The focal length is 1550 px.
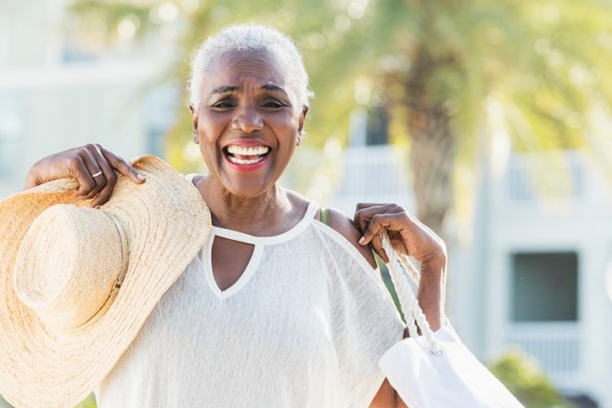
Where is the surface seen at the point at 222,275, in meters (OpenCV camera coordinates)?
(-0.15, 0.12, 2.68)

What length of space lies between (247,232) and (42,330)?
1.37 feet

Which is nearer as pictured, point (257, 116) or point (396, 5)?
point (257, 116)

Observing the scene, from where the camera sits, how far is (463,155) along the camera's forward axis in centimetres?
1318

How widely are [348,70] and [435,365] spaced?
9485 millimetres

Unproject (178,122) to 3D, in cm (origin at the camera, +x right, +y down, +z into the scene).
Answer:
(-109, -70, 1320)

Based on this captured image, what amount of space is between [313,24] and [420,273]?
377 inches

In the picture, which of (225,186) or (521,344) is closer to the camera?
(225,186)

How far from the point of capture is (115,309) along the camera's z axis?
264 centimetres

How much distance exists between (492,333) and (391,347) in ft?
72.0

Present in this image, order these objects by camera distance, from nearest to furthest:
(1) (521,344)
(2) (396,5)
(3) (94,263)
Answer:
1. (3) (94,263)
2. (2) (396,5)
3. (1) (521,344)

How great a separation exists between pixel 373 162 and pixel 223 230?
74.8 feet

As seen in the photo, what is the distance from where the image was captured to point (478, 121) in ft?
41.2

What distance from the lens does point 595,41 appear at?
12915mm

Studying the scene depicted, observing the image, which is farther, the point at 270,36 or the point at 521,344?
the point at 521,344

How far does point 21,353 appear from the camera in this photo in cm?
280

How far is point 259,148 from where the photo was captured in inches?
104

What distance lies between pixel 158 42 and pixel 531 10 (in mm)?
9771

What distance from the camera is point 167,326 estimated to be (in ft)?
8.55

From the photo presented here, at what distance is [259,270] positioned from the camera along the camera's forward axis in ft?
8.84

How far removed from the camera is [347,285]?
2834 mm

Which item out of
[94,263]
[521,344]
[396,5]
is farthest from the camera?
[521,344]

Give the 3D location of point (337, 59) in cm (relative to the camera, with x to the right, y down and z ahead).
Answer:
(25, -114, 1224)
